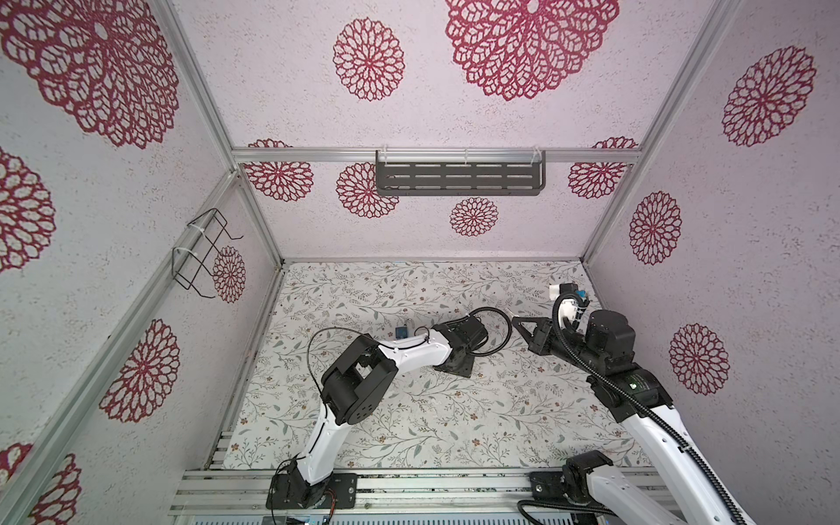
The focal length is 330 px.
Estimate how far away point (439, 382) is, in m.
0.929
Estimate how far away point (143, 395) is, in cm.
66.6
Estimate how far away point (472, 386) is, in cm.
92.0
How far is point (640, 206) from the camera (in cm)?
99.4
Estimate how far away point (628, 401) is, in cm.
48.2
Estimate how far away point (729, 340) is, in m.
0.719
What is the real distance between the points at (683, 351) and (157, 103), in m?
1.371
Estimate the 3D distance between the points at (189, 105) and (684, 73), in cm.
120.8
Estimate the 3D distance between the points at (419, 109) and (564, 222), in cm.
64.1
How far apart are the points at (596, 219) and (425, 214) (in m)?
0.611
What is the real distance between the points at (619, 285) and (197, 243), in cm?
125.6
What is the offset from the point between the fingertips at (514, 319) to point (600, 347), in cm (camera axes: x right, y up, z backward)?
9.3, -3.2, 17.1
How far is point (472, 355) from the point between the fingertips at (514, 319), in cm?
20.1
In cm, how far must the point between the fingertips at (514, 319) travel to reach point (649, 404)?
28.4
